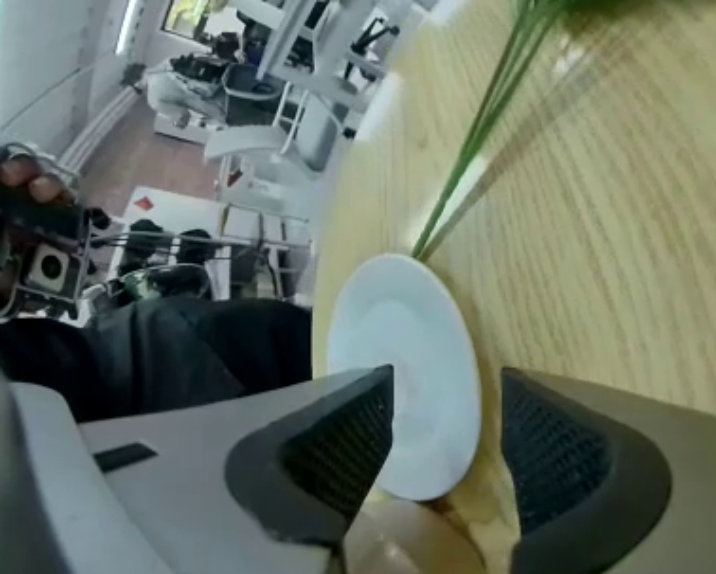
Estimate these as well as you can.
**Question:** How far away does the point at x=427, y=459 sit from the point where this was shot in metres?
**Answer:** about 0.152 metres

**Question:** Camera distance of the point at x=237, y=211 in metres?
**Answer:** about 2.469 metres

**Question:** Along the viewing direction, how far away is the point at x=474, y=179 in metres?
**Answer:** about 0.134 metres

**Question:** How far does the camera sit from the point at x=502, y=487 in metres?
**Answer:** about 0.116 metres

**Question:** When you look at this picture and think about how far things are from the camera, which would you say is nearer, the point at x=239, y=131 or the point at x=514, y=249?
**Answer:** the point at x=514, y=249

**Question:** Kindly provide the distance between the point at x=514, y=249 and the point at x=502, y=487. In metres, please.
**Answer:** about 0.117 metres

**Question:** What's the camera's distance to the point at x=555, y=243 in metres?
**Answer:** about 0.096 metres

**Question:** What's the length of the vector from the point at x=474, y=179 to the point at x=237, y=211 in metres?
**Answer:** about 2.648 metres

